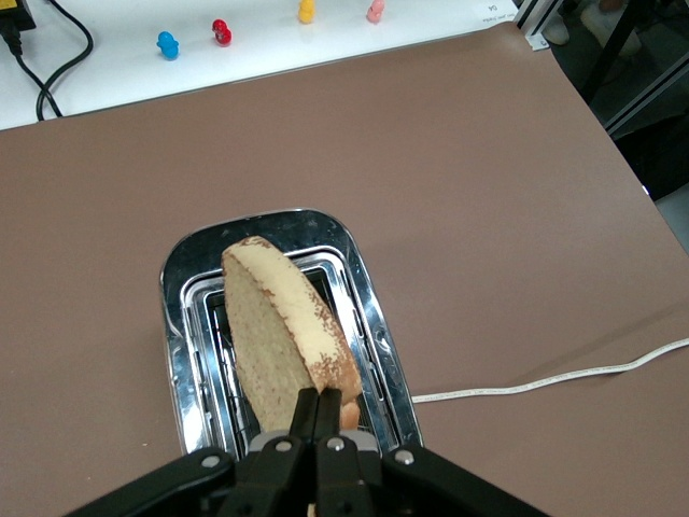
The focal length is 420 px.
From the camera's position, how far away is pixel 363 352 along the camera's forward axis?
29.6cm

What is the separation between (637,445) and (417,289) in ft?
1.024

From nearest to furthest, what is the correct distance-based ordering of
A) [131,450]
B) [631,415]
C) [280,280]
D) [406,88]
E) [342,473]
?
[342,473], [280,280], [131,450], [631,415], [406,88]

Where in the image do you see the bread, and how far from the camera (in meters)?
[286,324], 0.160 meters

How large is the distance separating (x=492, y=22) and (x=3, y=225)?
76.6 centimetres

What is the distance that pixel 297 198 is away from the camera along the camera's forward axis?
524 millimetres

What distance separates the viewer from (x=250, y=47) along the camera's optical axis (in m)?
0.606

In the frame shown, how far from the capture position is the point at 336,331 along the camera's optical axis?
16.4cm

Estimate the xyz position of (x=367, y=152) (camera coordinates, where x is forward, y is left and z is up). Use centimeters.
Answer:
(56.3, -2.8, 14.6)

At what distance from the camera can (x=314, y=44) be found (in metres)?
0.626

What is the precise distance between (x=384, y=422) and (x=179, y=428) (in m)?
0.134

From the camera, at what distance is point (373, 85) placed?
605mm

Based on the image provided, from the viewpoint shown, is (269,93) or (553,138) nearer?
(269,93)

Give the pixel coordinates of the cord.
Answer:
(560,377)

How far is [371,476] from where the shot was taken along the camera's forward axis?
0.108 meters

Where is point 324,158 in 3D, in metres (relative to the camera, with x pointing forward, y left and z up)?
(0.549, 0.030, 0.133)

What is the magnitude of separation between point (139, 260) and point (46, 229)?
10.9cm

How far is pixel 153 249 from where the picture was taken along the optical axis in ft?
1.556

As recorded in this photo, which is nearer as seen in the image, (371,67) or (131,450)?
(131,450)
